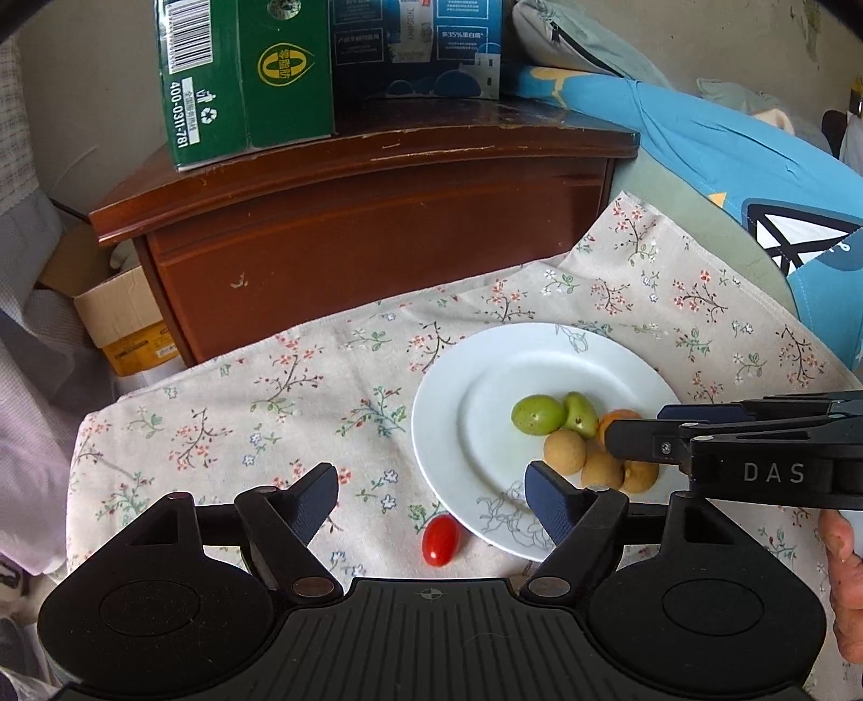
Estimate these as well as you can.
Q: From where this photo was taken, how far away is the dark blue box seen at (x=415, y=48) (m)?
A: 0.391 m from the camera.
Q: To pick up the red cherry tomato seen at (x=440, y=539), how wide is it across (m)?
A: 0.020 m, roughly.
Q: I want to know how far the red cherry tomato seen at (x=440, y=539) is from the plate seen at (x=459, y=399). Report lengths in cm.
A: About 10.9 cm.
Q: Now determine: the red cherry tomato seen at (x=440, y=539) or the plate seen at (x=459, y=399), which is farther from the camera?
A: It's the plate.
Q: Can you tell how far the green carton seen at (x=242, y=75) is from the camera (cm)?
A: It's about 18.0 cm away.
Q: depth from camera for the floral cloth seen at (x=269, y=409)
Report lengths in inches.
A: That's 11.2 in.
